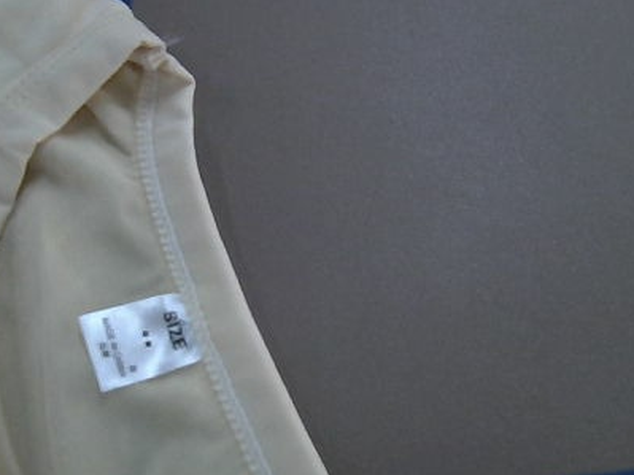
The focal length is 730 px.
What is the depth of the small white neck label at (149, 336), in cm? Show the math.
Physical size ≈ 2.6 cm
Opposite edges: (90, 354), (190, 324)
Size in pixels = √((190 - 90)² + (354 - 324)²) = 104 px
Depth = focal length · physical size / size in pixels = 730 · 2.6 / 104 = 18.2 cm
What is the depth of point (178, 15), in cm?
23.2
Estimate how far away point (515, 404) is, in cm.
18.0
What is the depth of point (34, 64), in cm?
21.8
